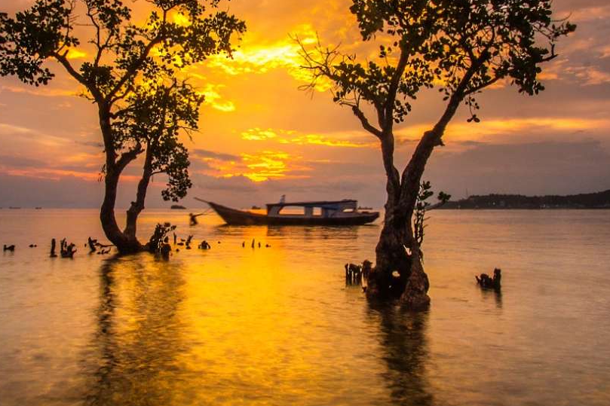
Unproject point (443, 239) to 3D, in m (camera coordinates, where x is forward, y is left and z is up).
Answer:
(73.56, -17.34, -4.49)

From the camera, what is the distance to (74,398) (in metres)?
9.99

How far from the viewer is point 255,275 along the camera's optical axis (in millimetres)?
30453

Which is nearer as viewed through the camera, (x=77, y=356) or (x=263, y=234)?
(x=77, y=356)

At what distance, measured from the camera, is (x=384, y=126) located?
21310 millimetres

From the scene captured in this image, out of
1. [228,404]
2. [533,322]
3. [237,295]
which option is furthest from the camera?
[237,295]

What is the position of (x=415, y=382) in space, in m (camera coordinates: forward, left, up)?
(11.52, -2.12, -3.43)

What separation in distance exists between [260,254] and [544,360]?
31242 millimetres

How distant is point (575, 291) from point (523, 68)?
1192 centimetres

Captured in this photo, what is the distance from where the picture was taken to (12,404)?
9518mm

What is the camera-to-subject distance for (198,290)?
951 inches

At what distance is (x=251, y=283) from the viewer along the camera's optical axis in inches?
1065

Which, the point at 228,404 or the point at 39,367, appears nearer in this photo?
the point at 228,404

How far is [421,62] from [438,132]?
265cm

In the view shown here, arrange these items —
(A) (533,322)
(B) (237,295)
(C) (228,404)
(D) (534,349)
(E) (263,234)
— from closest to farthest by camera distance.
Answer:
1. (C) (228,404)
2. (D) (534,349)
3. (A) (533,322)
4. (B) (237,295)
5. (E) (263,234)

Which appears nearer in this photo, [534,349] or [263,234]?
[534,349]

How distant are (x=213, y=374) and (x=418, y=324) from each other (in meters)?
7.74

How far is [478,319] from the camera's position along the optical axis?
60.7ft

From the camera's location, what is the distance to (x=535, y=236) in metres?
79.3

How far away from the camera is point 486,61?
1953 centimetres

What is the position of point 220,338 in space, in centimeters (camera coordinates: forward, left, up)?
(1537, 223, -353)

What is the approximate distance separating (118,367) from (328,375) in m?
4.33

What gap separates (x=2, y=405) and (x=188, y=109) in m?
25.0
